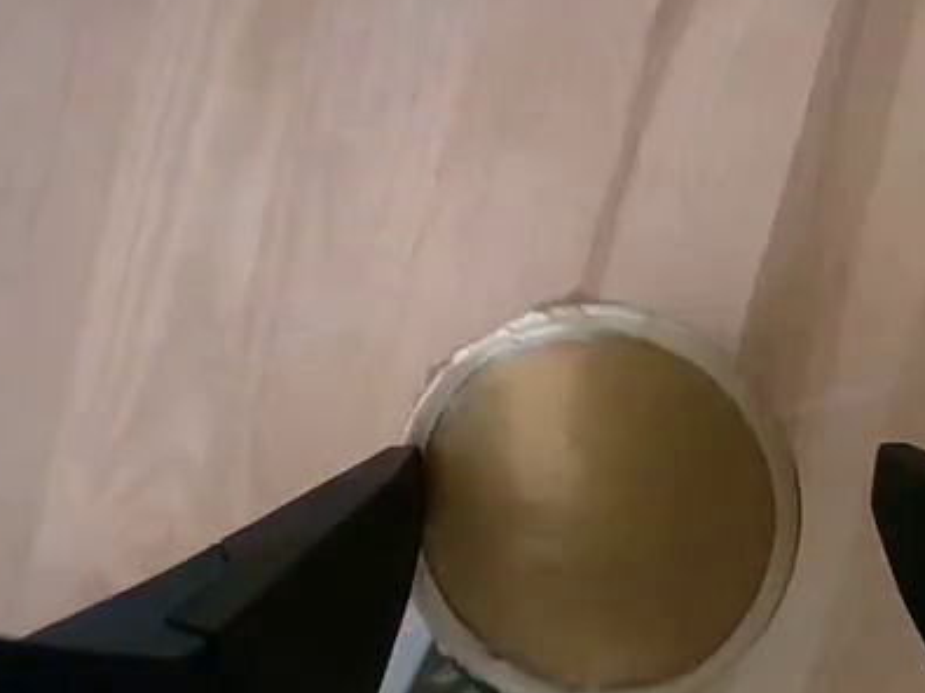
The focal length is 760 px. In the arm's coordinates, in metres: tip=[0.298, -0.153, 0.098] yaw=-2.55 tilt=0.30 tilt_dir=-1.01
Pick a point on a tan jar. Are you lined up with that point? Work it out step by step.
Tan jar: pixel (598, 511)
Where the gripper would land: (637, 486)
Gap right in the picture ≈ -0.005 m
Gap up in the picture ≈ -0.004 m
Picture right, in the arm's axes = (cos(yaw), sin(yaw)) = (cos(-2.55), sin(-2.55)) = (-0.830, -0.558)
Picture up, in the arm's axes = (-sin(yaw), cos(yaw)) = (0.558, -0.830)
Move = gap right × picture right + gap up × picture up = -0.005 × (-0.830, -0.558) + (-0.004) × (0.558, -0.830) = (0.002, 0.006) m
Goal = tip + move = (0.298, -0.153) + (0.002, 0.006) = (0.300, -0.147) m
Length of the move = √(0.002² + 0.006²) = 0.006 m
Lined up (within 0.02 m)? 0.006 < 0.02, so yes
